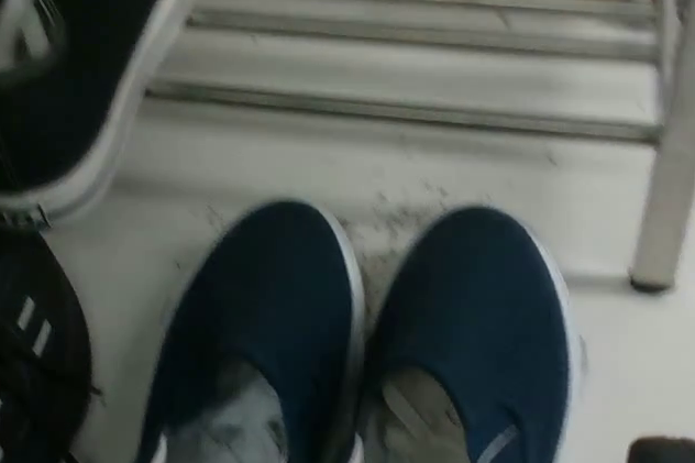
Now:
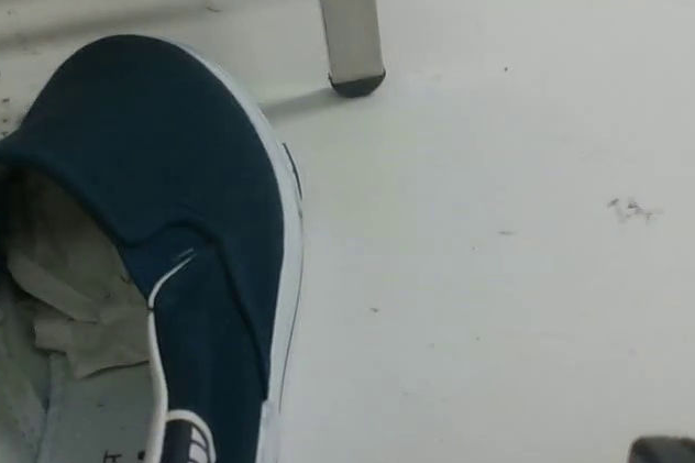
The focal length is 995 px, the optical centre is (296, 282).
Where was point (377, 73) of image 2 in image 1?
[668, 284]
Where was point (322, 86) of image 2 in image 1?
[621, 274]
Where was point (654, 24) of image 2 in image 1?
out of view
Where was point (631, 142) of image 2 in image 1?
out of view
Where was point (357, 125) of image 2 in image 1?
[641, 321]
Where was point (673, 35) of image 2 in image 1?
out of view
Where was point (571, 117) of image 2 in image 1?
out of view
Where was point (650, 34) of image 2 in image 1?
out of view
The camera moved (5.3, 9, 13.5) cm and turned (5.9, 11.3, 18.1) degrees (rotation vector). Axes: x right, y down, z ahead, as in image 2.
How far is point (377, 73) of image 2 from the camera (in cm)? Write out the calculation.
In image 1: (668, 284)
Lens distortion: small
Without the rotation = (668, 284) rotated by (-5.9, -11.3, -18.1) degrees = (459, 302)
Parallax in y = 302 - 73 = 229 px
Pixels from centre = 302 - 282 = 20 px
Depth = (focal length * move down - pixels from centre * move ahead) / parallax = (995 * 9 - 20 * 13.5) / 229 = (8955 - 270) / 229 = 8685 / 229 = 37.9 cm
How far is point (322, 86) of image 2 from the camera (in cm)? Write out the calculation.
In image 1: (621, 274)
Lens distortion: small
Without the rotation = (621, 274) rotated by (-5.9, -11.3, -18.1) degrees = (416, 307)
Parallax in y = 307 - 86 = 221 px
Pixels from centre = 307 - 282 = 25 px
Depth = (focal length * move down - pixels from centre * move ahead) / parallax = (995 * 9 - 25 * 13.5) / 221 = (8955 - 337.5) / 221 = 8617.5 / 221 = 39.0 cm
